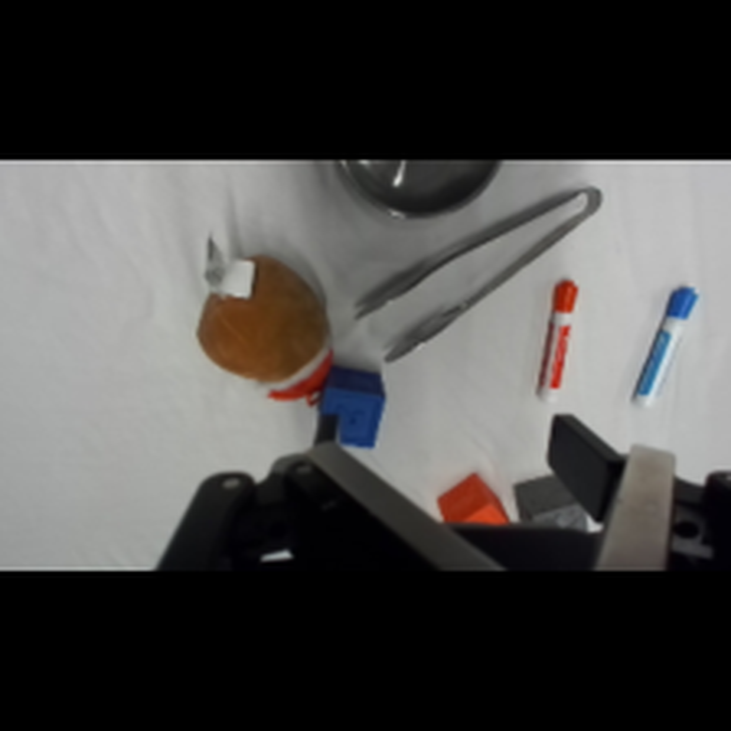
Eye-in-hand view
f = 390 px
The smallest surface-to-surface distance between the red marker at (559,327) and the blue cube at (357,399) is 16.1cm.
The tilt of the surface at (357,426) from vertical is 88°.
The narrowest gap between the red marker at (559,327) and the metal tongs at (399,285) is 3.3cm.
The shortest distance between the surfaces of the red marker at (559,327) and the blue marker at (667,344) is 8.5cm.
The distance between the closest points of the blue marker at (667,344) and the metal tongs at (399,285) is 11.6cm.
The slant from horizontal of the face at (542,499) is 72°.
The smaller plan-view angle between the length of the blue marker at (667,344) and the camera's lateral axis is 82°.
